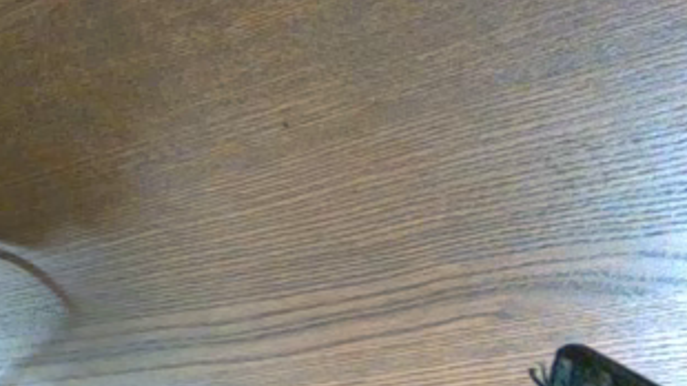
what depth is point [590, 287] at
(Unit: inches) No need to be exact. 11 inches
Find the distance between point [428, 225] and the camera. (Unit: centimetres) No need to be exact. 28 centimetres
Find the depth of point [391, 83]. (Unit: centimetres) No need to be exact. 25 centimetres
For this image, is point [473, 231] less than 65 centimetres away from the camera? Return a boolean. true
